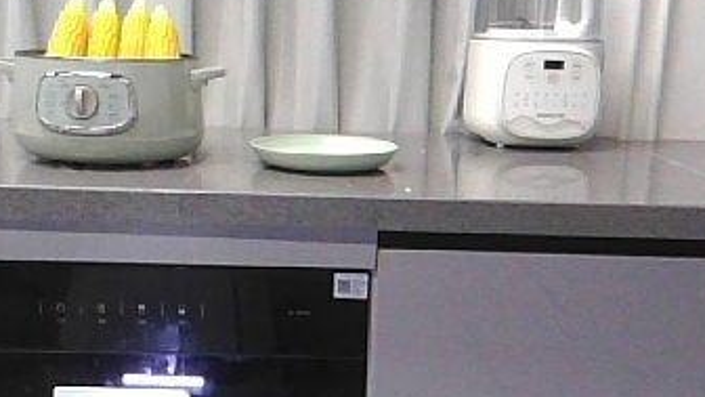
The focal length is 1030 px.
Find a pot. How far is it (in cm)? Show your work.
Location: (97, 110)
Opposite edges: (13, 105), (200, 112)
Apparent size = √((200 - 13)² + (112 - 105)²) = 187 px
Actual size ≈ 23.1 cm
Distance from the camera = focal length × actual size / apparent size = 1030 × 23.1 / 187 = 127.2 cm
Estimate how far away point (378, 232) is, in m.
1.199
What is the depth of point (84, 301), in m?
1.217
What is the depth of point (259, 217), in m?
1.181
